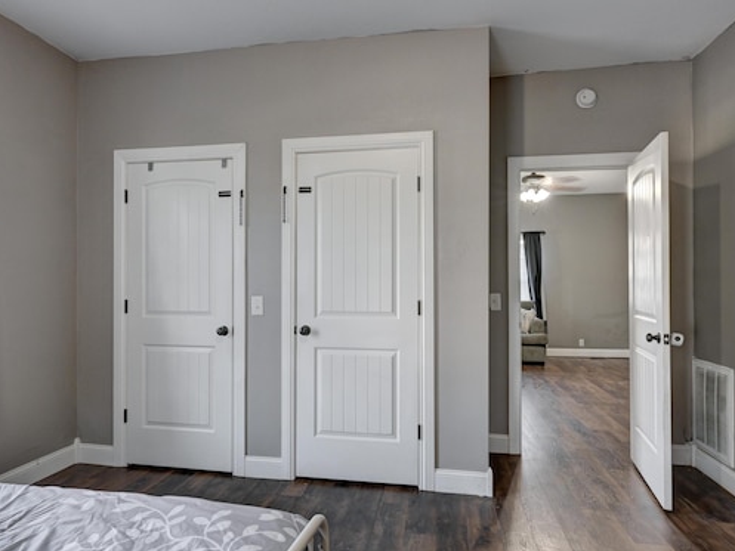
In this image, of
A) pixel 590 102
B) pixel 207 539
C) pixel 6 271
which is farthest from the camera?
pixel 590 102

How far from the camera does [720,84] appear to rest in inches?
118

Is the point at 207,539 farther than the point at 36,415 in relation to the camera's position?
No

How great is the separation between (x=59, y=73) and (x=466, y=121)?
2.72 m

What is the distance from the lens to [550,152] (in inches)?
140

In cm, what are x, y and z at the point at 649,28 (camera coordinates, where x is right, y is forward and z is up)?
(173, 295, 151)

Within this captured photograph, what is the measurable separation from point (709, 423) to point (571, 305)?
5235 mm

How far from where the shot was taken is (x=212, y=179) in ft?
10.3

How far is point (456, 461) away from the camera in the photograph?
2.86 m

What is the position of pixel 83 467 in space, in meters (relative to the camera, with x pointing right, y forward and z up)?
(-1.93, 3.19, -1.31)

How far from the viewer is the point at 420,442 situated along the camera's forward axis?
289cm

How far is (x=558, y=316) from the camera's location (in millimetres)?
8215

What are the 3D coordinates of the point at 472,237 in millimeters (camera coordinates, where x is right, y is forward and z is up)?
(628, 2861, 230)

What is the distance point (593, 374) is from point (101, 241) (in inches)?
243

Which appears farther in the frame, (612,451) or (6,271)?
(612,451)

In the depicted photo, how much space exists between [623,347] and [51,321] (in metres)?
8.05

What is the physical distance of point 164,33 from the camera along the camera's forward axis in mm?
2945

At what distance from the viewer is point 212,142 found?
10.3ft

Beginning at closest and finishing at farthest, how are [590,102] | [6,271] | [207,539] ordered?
[207,539] → [6,271] → [590,102]

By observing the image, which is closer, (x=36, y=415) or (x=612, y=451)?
(x=36, y=415)

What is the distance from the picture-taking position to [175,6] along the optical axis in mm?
2663

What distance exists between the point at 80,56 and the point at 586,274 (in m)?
7.70

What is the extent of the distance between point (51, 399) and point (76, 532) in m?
2.26
